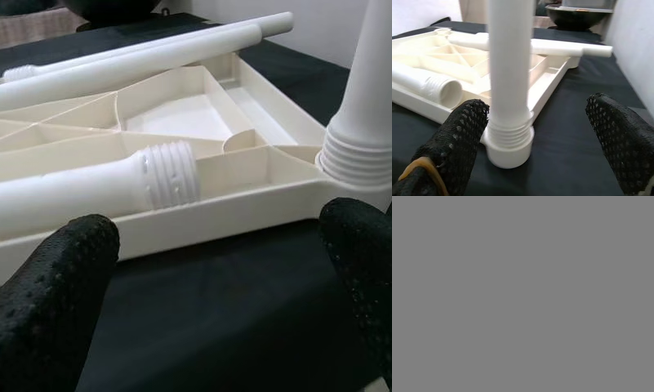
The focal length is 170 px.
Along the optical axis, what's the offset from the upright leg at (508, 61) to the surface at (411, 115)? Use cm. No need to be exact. I'd say 10 centimetres.
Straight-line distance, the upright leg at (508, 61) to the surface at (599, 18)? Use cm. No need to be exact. About 85 centimetres, straight-line.
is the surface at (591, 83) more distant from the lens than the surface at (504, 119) yep
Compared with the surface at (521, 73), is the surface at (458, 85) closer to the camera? nope
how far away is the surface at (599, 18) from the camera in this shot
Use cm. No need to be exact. Estimated at 80 centimetres.
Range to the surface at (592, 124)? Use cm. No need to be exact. It's 10 centimetres away.
